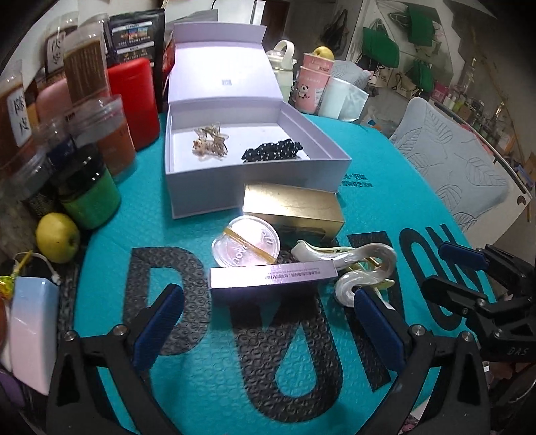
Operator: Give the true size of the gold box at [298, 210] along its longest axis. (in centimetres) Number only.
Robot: 9.9
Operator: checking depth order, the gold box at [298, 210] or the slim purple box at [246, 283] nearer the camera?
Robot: slim purple box
